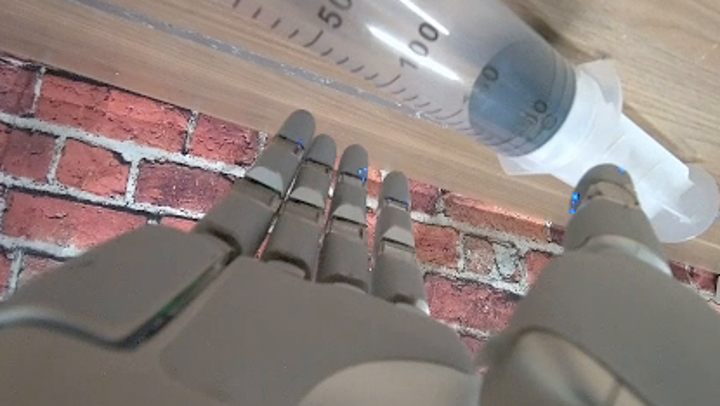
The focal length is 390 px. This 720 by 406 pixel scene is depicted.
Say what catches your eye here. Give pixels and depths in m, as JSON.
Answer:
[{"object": "barrel", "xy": [372, 21], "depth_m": 0.122}, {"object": "plunger flange", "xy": [646, 170], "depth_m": 0.222}]

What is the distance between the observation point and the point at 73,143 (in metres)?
0.519

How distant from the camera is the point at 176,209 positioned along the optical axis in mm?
550

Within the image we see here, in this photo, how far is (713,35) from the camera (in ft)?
0.460

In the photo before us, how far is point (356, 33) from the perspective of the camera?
0.410ft

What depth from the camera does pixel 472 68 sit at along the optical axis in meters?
0.135

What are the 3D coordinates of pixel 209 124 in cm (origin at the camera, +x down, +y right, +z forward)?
(-10.3, -21.2, 55.5)

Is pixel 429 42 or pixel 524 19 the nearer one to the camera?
pixel 429 42

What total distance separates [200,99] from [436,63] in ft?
1.286

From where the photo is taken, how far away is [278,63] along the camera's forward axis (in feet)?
0.938

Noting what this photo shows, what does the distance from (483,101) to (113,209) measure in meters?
0.537

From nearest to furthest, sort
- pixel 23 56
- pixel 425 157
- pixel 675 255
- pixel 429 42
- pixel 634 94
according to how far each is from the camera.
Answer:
pixel 429 42
pixel 634 94
pixel 425 157
pixel 23 56
pixel 675 255

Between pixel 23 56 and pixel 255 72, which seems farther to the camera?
pixel 23 56

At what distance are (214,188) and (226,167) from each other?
0.032 m

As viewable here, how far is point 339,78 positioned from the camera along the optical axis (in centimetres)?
28.4

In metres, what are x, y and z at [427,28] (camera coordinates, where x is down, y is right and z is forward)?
(-0.053, 0.023, 0.125)

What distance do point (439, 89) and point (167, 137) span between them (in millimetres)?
497

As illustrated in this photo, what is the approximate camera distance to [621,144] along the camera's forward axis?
20.6cm
